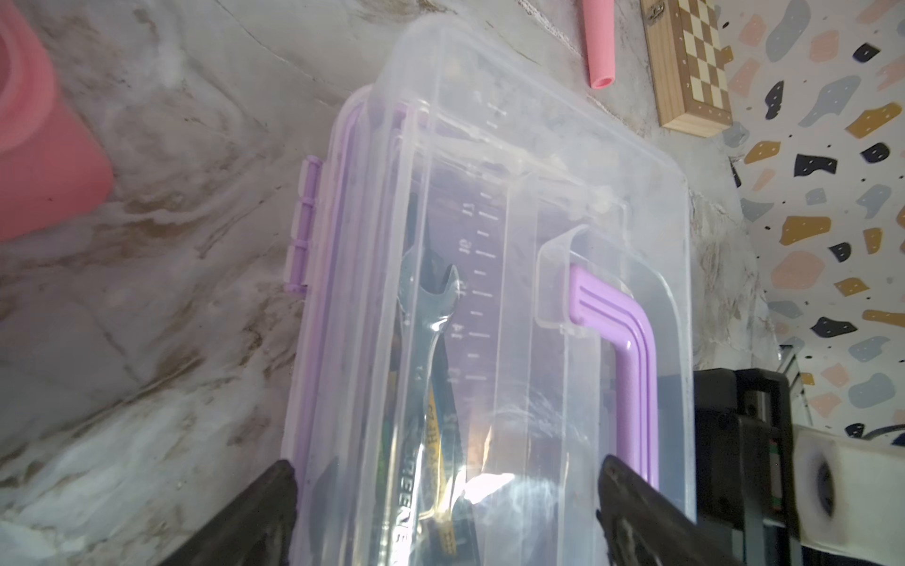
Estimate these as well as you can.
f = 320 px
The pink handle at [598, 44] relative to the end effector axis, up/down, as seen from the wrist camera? up: 15.2 cm
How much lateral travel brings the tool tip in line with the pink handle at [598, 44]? right: 14.5 cm
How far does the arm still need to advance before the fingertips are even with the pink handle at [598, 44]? about 31.1 cm
